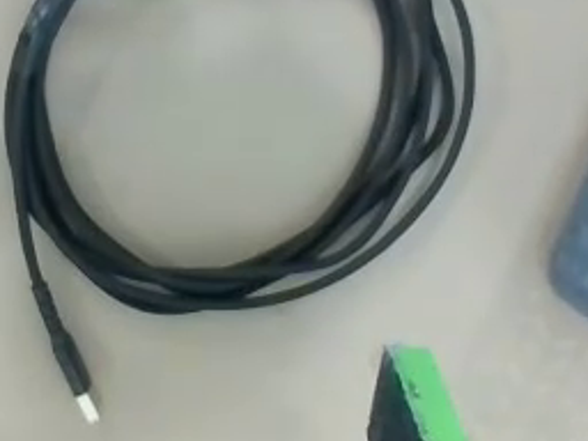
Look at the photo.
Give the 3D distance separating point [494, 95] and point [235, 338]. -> 13.8 centimetres
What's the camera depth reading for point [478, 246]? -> 33.1 centimetres
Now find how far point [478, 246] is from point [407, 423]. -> 22.3 centimetres
